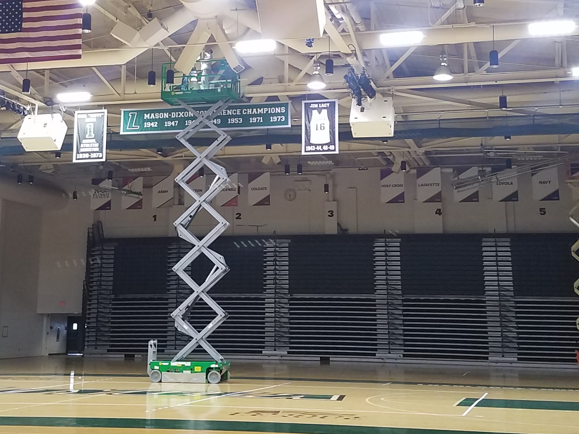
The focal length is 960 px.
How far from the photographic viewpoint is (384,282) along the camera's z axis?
121 ft

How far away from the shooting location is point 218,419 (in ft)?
52.2

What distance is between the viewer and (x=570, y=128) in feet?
85.6

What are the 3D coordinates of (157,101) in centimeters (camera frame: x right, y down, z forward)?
(-353, -308, 2539)

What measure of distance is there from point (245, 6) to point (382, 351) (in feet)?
69.9

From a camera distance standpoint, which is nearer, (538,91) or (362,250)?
(538,91)

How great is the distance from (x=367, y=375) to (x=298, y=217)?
10.0 meters

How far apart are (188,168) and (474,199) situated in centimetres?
1555

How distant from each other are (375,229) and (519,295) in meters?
5.80

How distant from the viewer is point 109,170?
38351 mm

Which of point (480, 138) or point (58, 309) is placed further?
point (58, 309)

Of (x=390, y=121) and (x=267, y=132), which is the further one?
(x=267, y=132)

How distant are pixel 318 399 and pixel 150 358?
20.8 ft

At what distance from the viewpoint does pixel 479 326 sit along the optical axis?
35.9m

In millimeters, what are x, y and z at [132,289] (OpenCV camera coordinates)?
(-6336, 2882, 38865)

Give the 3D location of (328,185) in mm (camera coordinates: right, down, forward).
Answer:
(1502, -1260, 37767)

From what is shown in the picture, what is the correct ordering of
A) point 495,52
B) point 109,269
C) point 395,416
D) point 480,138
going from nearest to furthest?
1. point 395,416
2. point 495,52
3. point 480,138
4. point 109,269

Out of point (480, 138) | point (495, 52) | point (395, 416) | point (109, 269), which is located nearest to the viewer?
point (395, 416)

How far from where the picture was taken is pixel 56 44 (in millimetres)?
14786

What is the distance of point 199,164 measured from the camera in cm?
2404

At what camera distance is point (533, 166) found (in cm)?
3547

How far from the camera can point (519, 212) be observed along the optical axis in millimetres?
36291

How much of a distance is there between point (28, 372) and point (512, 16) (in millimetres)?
17546
